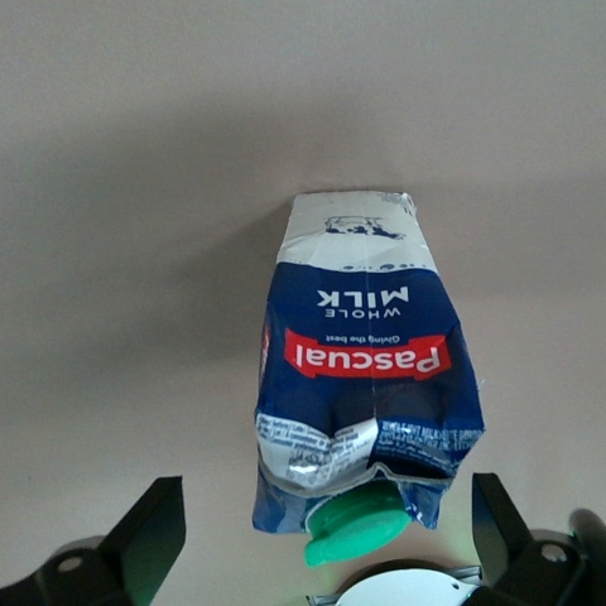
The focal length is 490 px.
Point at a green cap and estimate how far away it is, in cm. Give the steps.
Position in the image: (364, 518)
Opposite edges: (308, 543), (402, 503)
Span in pixels = √((402 - 308)² + (543 - 503)²) = 102 px
True span ≈ 3.2 cm
Distance = focal length · true span / span in pixels = 490 · 3.2 / 102 = 15.4 cm
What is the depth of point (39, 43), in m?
0.248
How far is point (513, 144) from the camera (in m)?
0.294
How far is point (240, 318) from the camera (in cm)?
33.8
